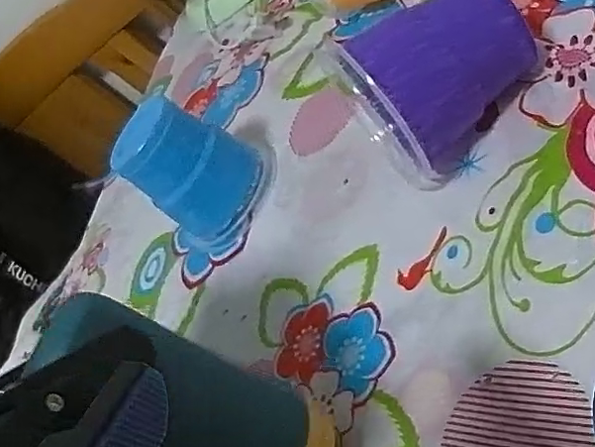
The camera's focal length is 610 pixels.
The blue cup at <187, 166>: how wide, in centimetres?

about 5.8 centimetres

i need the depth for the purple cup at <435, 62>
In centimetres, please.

about 23.9 centimetres

